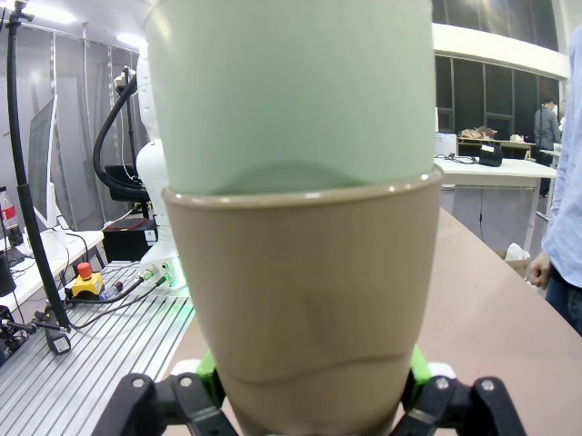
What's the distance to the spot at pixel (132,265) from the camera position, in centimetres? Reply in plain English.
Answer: The spot at pixel (132,265) appears at a camera distance of 98.5 centimetres.
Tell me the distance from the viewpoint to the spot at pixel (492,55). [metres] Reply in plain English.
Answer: The spot at pixel (492,55) appears at a camera distance of 4.896 metres.
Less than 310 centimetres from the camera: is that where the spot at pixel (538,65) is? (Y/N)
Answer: N.
